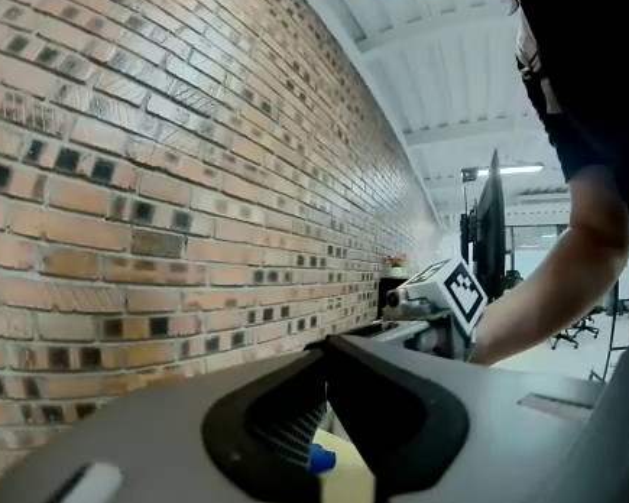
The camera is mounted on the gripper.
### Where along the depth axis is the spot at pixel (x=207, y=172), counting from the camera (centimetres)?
about 51.0cm

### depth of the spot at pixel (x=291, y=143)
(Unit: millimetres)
about 753mm

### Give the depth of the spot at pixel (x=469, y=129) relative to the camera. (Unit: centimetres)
about 198.7cm

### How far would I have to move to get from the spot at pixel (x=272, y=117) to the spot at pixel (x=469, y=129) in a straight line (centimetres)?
about 255.7cm

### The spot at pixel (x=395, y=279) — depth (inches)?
about 58.8in

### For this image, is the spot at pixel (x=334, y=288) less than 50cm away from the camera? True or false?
false

